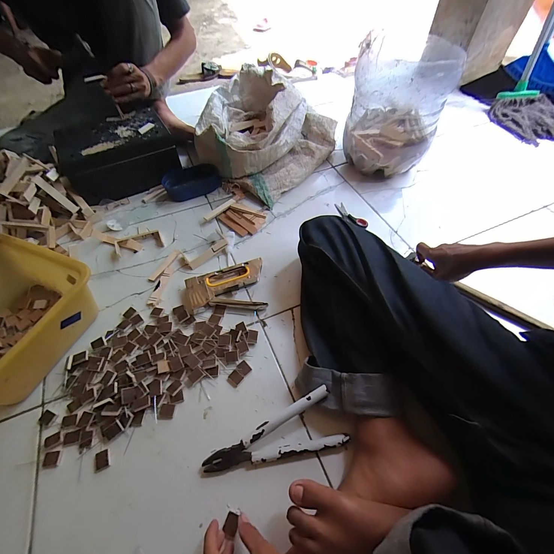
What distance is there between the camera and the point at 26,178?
0.624 meters

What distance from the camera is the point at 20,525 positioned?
371 mm

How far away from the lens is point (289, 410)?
41.6 centimetres

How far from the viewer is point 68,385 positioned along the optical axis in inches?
18.62

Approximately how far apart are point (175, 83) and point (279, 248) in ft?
4.692

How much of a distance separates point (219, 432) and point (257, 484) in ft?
0.303

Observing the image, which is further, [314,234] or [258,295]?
[258,295]

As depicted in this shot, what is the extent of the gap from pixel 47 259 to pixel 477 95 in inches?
57.06

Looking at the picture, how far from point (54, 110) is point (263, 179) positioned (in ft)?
2.267

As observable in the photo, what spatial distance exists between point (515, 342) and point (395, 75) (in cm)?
56.4

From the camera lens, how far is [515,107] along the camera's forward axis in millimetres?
948

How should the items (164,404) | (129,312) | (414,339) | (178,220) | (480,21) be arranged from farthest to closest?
(480,21) > (178,220) > (129,312) > (164,404) > (414,339)

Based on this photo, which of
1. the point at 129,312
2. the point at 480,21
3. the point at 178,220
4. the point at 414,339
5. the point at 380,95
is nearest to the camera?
the point at 414,339

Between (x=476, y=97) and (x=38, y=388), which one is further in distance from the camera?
(x=476, y=97)

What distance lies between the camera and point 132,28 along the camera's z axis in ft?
2.436

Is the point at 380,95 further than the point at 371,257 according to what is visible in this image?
Yes

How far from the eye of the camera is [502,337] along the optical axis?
0.364m

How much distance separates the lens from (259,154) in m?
0.700

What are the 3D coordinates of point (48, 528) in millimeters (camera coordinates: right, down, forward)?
(-310, 342, 369)

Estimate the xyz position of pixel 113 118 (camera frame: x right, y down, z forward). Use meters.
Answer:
(-0.464, -0.450, 0.769)

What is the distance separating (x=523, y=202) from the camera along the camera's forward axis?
0.922 metres

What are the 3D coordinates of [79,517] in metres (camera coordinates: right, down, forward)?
(-0.273, 0.333, 0.376)

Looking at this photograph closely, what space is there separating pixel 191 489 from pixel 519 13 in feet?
5.840
